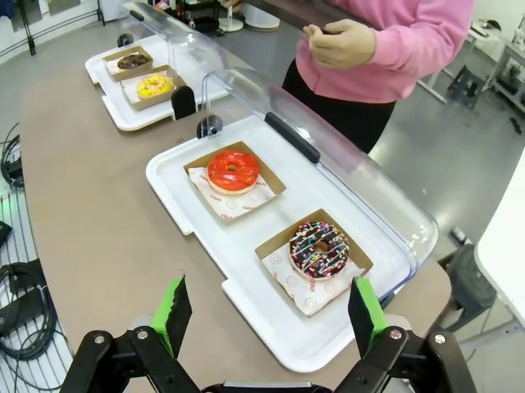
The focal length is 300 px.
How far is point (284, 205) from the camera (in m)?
0.530
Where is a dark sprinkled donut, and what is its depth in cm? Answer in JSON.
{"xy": [130, 61], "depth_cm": 73.2}
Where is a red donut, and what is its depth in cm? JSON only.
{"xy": [232, 169], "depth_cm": 52.8}
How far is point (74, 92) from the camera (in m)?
0.681
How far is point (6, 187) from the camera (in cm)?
64.0
